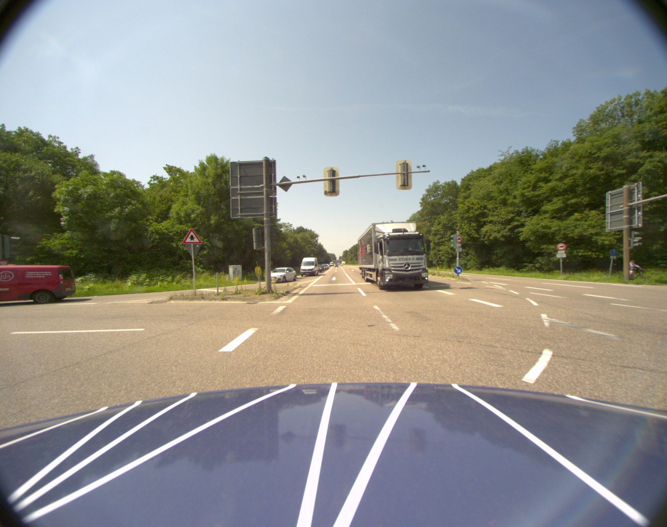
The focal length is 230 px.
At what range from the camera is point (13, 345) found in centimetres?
520

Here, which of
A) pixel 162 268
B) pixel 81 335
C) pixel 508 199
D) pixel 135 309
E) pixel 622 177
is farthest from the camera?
pixel 508 199

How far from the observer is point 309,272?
31.4 m

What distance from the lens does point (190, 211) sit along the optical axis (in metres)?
25.0

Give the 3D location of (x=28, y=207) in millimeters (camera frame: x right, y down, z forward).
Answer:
(-24133, -4620, 18478)

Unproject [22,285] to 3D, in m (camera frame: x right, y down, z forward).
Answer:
(-13.85, 0.87, 10.39)

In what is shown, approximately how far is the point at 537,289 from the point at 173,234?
29846mm

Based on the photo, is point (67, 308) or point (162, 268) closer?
point (67, 308)

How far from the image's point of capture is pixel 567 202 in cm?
2408

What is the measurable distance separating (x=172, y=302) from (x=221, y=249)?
1828 centimetres

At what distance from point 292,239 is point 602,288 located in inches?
2539

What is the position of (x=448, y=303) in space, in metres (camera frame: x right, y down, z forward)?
(4.26, 1.39, 8.73)

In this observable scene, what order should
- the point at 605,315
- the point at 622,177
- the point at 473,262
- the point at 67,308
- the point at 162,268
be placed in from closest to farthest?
1. the point at 605,315
2. the point at 67,308
3. the point at 162,268
4. the point at 622,177
5. the point at 473,262

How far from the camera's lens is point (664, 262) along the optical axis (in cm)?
2064

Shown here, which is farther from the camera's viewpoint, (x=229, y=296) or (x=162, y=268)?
(x=162, y=268)

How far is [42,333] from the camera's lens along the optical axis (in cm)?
611

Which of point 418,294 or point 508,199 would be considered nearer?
point 418,294

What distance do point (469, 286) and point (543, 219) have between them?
21.3 m

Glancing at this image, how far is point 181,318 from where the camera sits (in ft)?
24.8

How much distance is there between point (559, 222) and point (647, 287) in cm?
1219

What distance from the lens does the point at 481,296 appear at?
33.1 ft

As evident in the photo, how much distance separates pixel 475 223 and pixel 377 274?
30.9 m

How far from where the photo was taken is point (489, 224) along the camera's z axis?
33965 mm
